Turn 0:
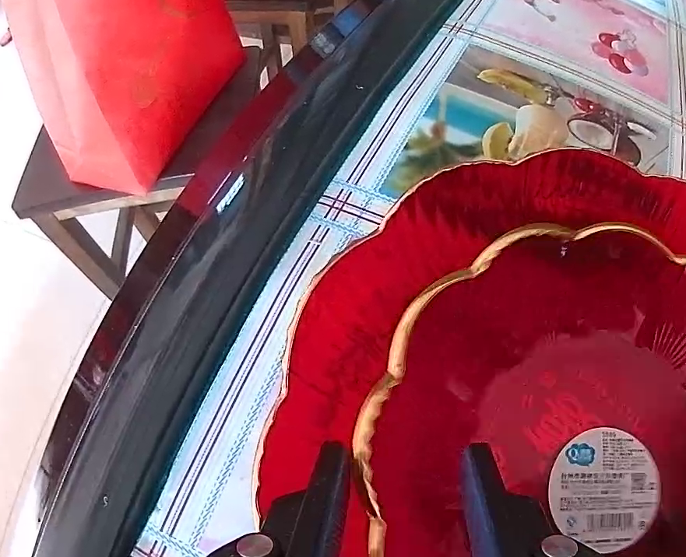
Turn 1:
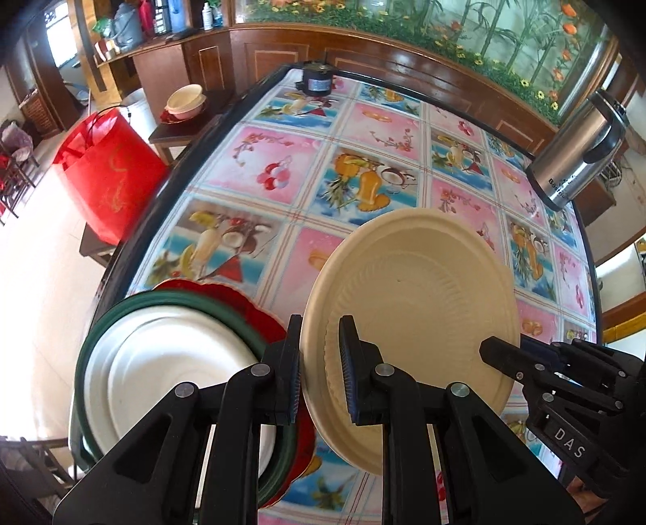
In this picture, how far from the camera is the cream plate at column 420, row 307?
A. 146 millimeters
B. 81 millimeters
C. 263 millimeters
A.
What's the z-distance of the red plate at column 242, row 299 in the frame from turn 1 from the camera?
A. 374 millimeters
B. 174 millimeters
B.
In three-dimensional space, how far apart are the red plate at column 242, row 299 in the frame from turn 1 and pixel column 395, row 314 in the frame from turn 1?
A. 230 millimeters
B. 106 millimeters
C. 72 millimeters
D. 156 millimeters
B.
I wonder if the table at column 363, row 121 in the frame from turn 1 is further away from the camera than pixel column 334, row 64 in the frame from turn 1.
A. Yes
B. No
B.
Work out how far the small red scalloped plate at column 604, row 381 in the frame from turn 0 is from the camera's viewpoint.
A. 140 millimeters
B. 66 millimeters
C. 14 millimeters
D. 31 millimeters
A.
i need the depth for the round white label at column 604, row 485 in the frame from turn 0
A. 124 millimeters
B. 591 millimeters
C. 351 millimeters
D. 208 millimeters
A.
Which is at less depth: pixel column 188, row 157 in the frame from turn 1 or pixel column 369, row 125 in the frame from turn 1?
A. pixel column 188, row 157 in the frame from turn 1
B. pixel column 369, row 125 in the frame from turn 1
A.
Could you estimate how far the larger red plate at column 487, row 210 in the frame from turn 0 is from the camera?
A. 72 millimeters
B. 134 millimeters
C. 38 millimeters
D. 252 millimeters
B.
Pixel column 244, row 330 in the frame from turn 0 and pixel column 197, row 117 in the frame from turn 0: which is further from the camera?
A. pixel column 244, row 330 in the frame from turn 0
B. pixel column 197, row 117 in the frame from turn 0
B.
